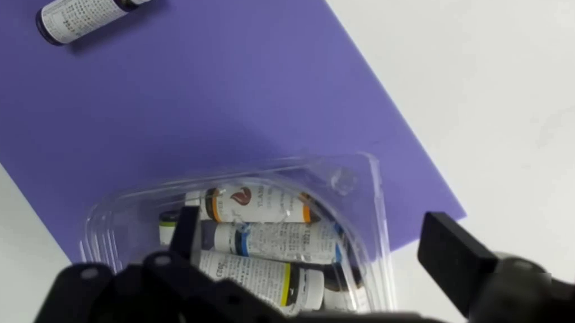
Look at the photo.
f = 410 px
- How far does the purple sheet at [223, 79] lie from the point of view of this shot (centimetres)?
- The depth of the purple sheet at [223, 79] is 24.8 centimetres.
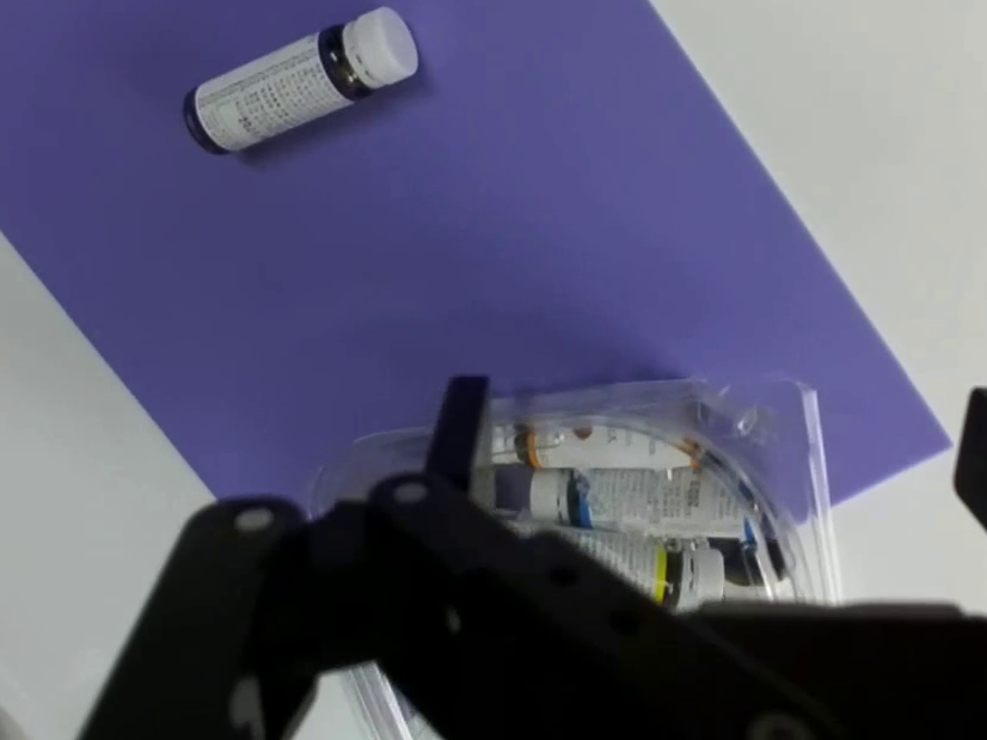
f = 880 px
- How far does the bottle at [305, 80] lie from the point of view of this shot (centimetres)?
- The depth of the bottle at [305, 80] is 27.4 centimetres.
